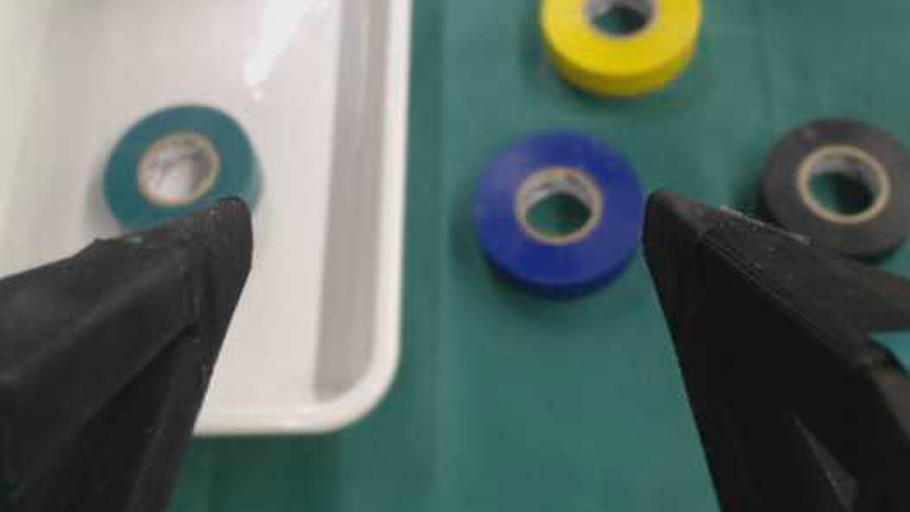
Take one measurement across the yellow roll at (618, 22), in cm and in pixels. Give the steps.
Real size ≈ 7.5 cm
Endpoints: (540, 22), (699, 22)
Apparent size = 699 − 540 = 159 px
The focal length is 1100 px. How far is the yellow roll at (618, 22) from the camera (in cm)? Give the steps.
Distance from the camera = focal length × real size ÷ apparent size = 1100 × 7.5 ÷ 159 = 51.9 cm
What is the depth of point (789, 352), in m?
0.111
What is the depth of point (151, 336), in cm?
12.5
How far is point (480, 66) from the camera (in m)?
0.542
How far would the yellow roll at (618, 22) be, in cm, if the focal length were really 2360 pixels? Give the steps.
Distance from the camera = focal length × real size ÷ apparent size = 2360 × 7.5 ÷ 159 = 111.3 cm
